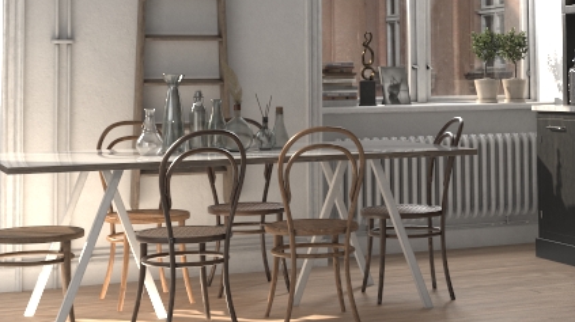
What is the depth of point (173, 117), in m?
5.95
